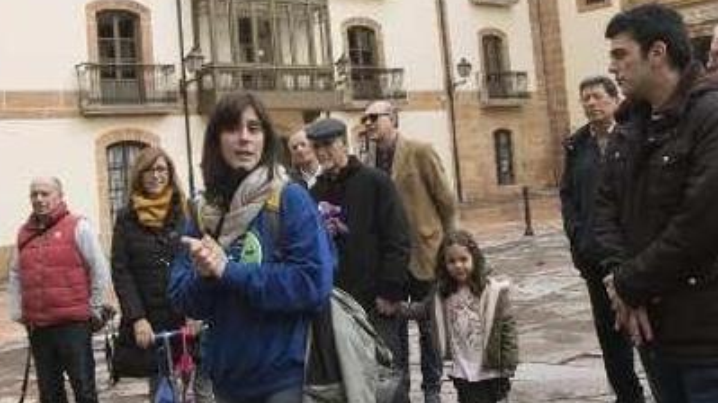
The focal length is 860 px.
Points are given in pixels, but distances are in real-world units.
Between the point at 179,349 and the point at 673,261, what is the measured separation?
2.65 m

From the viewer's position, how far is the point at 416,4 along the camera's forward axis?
21.6 meters

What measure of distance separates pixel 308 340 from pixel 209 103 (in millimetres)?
14814

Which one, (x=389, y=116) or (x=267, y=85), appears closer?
(x=389, y=116)

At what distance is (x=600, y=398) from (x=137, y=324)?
273 cm

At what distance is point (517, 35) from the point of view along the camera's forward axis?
23.9 meters

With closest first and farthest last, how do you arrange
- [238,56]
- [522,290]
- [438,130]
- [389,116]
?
[389,116] < [522,290] < [238,56] < [438,130]

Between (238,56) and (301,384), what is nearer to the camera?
(301,384)

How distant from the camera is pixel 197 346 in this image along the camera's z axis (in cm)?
442

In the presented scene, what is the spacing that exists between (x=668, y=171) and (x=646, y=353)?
634mm

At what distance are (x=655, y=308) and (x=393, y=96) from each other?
18.1 meters

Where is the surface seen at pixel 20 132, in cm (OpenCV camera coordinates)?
(-597, -121, 1463)

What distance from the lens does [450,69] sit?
872 inches

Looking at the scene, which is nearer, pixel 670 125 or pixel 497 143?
pixel 670 125

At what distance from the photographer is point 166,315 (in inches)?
175

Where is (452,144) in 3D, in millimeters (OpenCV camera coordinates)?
(2307, -1462, 21896)

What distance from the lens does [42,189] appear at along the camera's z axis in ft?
15.6

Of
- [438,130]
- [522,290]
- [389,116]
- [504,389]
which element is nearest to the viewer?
[504,389]

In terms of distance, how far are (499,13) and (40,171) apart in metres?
13.6

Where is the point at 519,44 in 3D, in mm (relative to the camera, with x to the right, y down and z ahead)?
(4383, -4382, 23949)

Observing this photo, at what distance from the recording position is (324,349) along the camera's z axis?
2.69m

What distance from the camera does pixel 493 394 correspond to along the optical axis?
13.5 feet

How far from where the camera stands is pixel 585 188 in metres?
4.91
